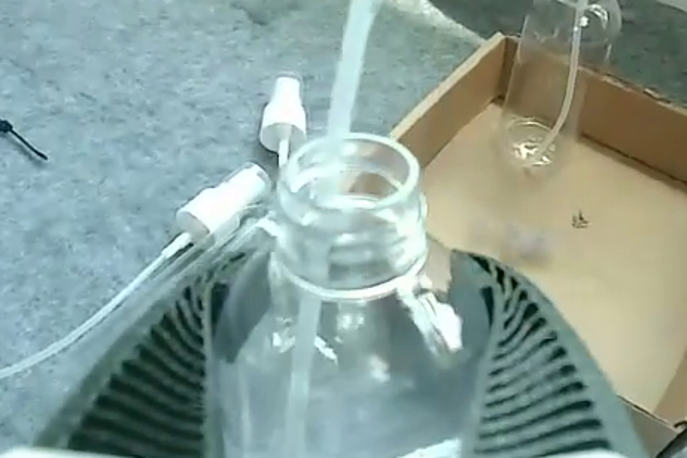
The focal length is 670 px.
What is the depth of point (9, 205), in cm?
30.8
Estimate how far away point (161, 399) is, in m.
0.086
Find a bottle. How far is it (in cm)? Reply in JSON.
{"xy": [572, 21], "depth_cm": 28.4}
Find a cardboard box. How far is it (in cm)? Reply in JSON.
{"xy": [659, 214], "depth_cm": 32.4}
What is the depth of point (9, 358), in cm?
25.7
